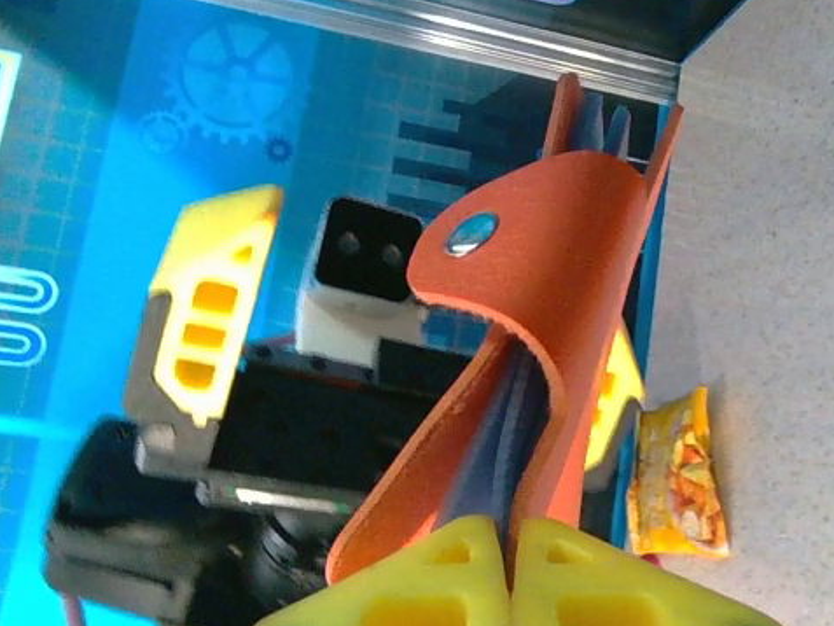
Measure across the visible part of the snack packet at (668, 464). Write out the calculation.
Actual span ≈ 12.3 cm
Edges: (660, 408), (681, 552)
Span in the image = √((681 - 660)² + (552 - 408)²) = 146 px
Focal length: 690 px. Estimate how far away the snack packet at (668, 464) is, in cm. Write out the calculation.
Depth = focal length × actual span / span in the image = 690 × 12.3 / 146 = 58.1 cm
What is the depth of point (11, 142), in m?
0.694
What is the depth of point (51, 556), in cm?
26.2
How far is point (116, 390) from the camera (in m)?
0.689
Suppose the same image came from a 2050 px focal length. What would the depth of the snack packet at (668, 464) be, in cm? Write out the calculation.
Depth = focal length × actual span / span in the image = 2050 × 12.3 / 146 = 172.7 cm
